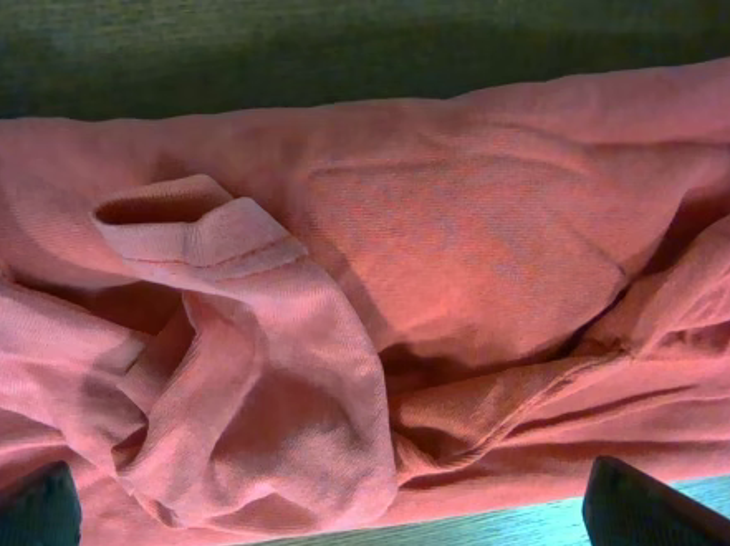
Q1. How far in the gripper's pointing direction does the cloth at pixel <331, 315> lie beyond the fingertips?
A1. 0.051 metres in the pointing direction.

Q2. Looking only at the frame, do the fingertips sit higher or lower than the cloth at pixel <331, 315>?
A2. The fingertips are lower in the frame.

